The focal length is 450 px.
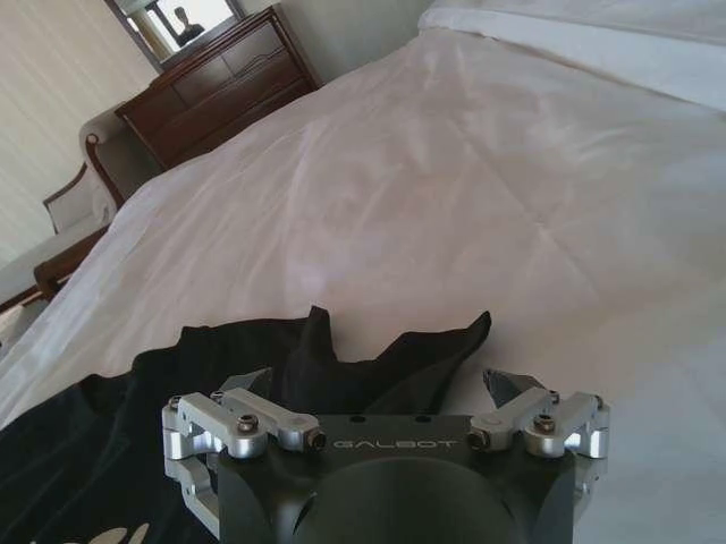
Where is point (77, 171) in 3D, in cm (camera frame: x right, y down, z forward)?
(-214.4, -79.8, 337.6)

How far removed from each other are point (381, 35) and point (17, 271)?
306.8cm

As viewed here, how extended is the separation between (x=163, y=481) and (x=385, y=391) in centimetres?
20.2

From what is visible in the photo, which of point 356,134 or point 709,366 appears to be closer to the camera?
point 709,366

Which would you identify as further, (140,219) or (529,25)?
(140,219)

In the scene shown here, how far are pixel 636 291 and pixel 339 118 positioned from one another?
67.9 cm

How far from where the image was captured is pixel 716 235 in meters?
0.27

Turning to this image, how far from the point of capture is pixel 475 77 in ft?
2.20

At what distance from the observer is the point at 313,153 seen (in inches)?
29.83

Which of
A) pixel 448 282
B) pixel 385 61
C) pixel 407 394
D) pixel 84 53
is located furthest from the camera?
pixel 84 53

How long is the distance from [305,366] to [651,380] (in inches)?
8.64

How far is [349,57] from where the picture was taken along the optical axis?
307.5cm

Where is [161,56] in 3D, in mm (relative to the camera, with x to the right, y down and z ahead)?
(-1315, -1478, 2958)

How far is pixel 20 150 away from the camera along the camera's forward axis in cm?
326.7

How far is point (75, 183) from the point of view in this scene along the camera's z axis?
3311 mm

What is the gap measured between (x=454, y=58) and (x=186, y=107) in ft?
7.79

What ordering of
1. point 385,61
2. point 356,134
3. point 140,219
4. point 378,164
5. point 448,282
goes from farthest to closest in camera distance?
point 385,61
point 140,219
point 356,134
point 378,164
point 448,282

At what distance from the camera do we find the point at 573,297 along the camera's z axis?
29.2cm

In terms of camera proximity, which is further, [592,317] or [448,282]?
[448,282]

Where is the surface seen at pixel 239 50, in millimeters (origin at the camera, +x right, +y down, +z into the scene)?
(-686, -1317, 2576)

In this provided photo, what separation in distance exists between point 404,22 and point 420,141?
9.352 feet

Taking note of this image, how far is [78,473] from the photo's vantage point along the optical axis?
413 mm

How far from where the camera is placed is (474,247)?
1.254 ft
